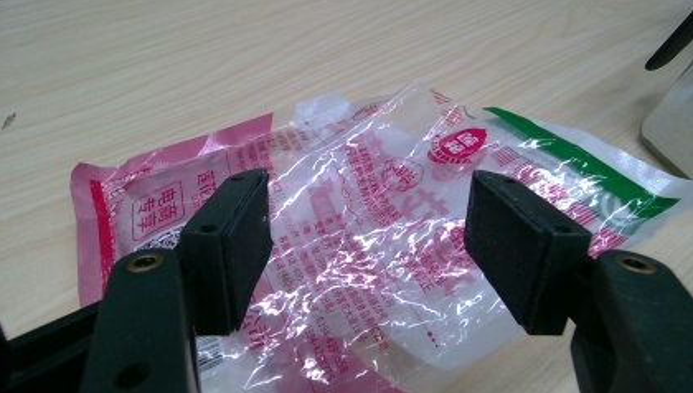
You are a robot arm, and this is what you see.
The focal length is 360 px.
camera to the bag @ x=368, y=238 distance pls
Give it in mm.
Approx. 148 mm.
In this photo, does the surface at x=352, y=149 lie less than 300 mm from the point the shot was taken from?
Yes.
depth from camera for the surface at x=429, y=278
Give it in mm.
Approx. 135 mm.
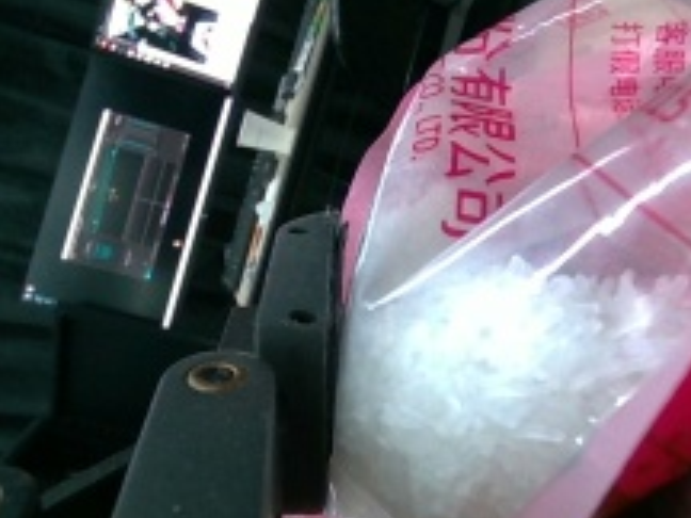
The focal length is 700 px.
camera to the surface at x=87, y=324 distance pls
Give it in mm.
Approx. 1777 mm.
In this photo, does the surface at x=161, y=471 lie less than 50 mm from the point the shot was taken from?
No.
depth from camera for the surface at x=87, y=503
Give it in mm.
Approx. 69 mm.
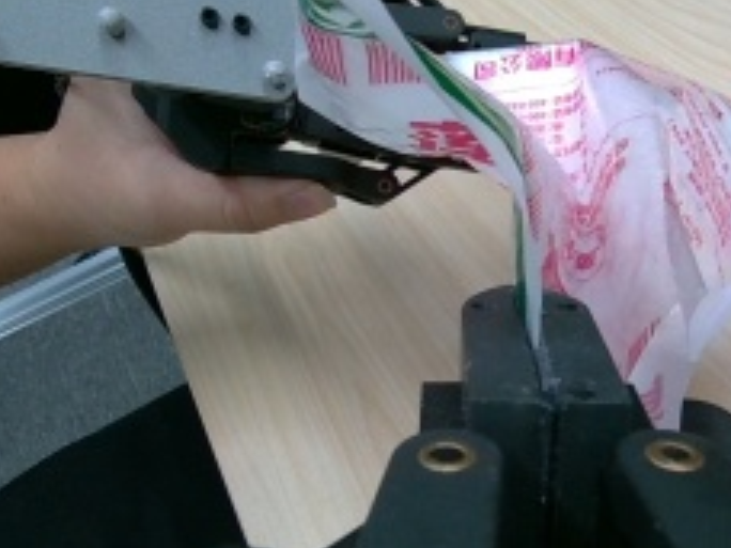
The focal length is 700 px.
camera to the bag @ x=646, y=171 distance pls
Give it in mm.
Approx. 145 mm.
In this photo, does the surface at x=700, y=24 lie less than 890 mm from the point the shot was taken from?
Yes.
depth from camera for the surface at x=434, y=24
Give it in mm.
Approx. 229 mm.
